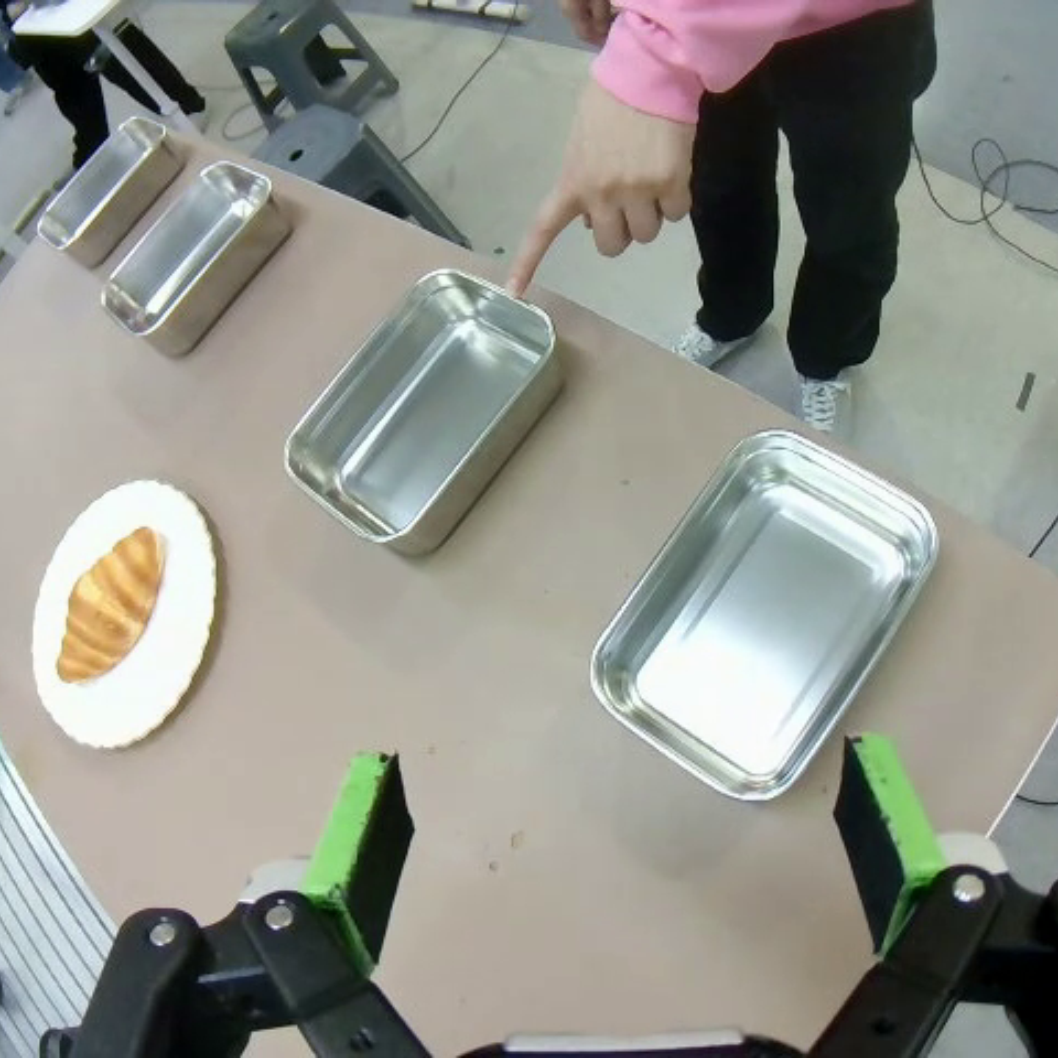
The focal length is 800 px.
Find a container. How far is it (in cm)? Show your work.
Location: (419, 419)
Edge pixels: (342, 519), (515, 299)
Apparent size = sqrt((515 - 342)**2 + (519 - 299)**2) = 280 px
Actual size ~ 19.2 cm
Distance from the camera = focal length * actual size / apparent size = 800 * 19.2 / 280 = 54.9 cm
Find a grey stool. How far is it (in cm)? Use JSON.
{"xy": [322, 144], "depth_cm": 139.9}
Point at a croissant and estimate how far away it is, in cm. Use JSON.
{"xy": [117, 594], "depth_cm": 54.3}
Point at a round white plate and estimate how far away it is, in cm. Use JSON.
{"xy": [106, 710], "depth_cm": 54.3}
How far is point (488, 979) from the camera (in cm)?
42.8
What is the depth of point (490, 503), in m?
0.527
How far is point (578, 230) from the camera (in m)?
1.746
